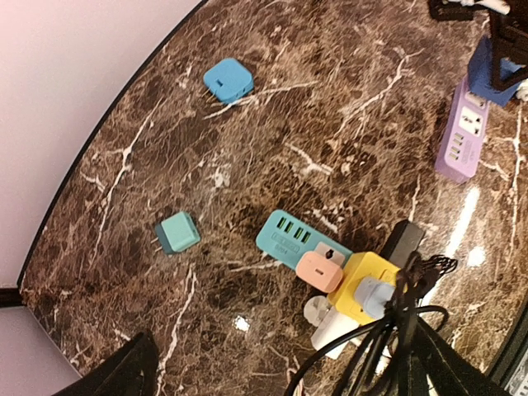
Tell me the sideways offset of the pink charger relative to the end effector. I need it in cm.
5.1 centimetres right
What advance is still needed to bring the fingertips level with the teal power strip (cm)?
20.0 centimetres
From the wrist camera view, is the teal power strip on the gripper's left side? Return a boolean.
false
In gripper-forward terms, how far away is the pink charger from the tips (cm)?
14.1 centimetres
